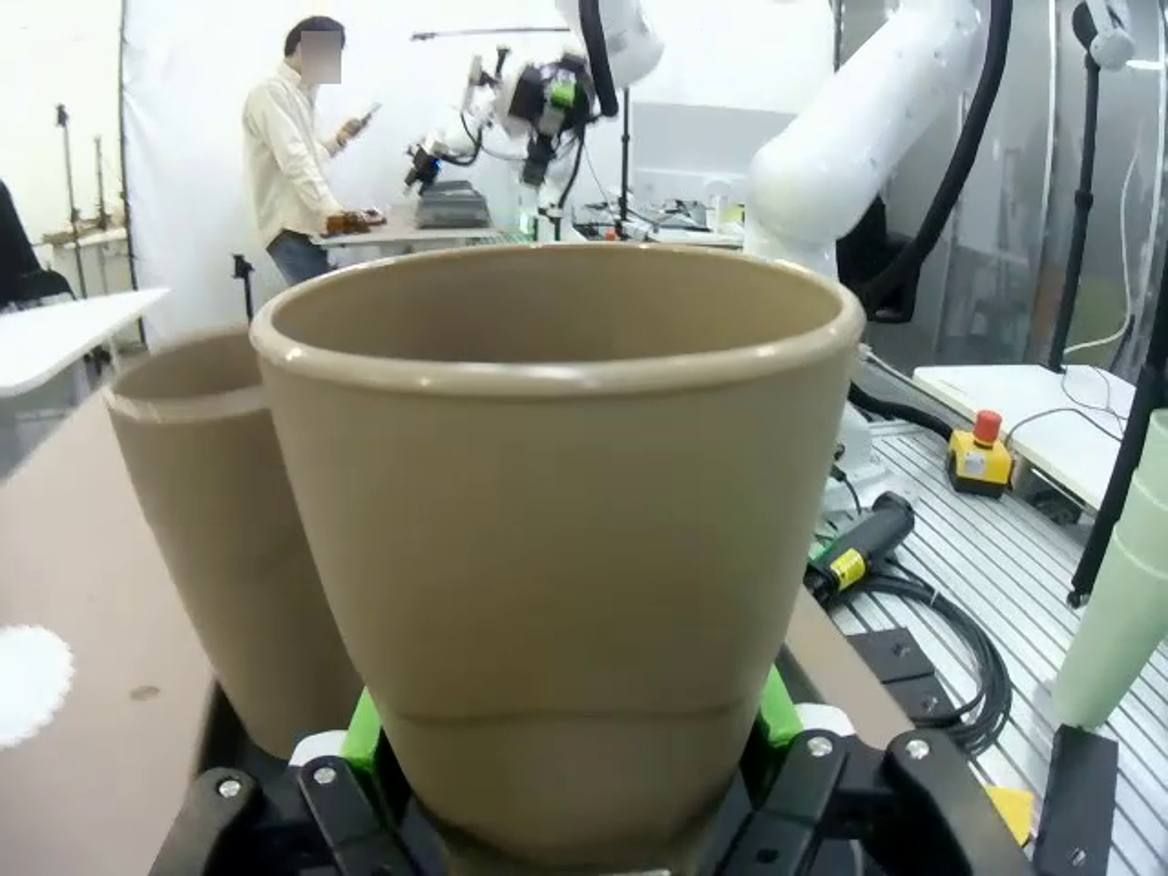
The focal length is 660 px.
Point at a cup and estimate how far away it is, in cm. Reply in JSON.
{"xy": [557, 451], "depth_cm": 5.5}
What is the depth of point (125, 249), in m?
2.718
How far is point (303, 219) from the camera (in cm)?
206.6
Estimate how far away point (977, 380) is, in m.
0.962
